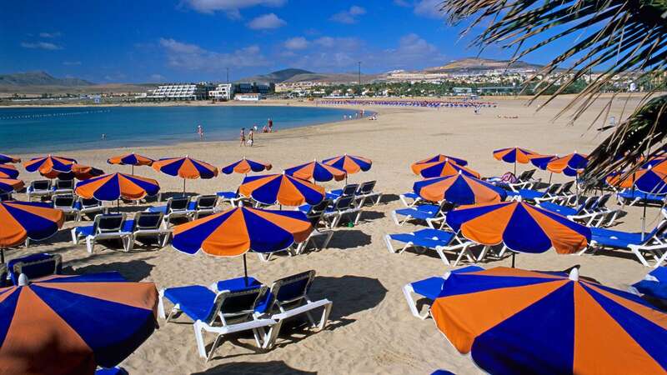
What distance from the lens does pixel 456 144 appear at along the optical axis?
992 inches

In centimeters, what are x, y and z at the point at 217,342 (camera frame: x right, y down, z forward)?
(-114, 152, 492)

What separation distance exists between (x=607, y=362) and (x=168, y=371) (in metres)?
3.75

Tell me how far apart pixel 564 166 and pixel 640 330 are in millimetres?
8871

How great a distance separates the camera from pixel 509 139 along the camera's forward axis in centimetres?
2689

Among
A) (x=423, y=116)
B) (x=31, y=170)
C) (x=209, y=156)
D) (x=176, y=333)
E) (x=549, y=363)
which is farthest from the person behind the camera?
(x=423, y=116)

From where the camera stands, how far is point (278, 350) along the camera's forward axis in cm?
515

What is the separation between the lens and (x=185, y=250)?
16.8ft

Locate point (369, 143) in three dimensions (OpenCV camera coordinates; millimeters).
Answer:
(1997, -2410, 27516)

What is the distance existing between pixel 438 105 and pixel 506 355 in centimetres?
7938

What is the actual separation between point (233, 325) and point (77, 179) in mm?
10164

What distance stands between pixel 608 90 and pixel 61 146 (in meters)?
38.5

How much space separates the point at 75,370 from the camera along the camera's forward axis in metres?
2.79

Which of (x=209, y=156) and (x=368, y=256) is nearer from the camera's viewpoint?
(x=368, y=256)

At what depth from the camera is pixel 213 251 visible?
5.01m

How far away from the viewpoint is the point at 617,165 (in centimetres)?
236

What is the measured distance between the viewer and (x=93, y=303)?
3303 millimetres

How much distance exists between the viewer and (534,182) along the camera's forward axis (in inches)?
523

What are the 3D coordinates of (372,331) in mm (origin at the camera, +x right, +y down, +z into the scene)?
(431, 1598, 5555)

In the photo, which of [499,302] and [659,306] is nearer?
[499,302]

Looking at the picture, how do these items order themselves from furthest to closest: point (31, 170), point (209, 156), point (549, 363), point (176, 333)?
point (209, 156)
point (31, 170)
point (176, 333)
point (549, 363)

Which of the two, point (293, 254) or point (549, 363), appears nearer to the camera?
point (549, 363)

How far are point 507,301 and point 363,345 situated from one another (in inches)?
91.4
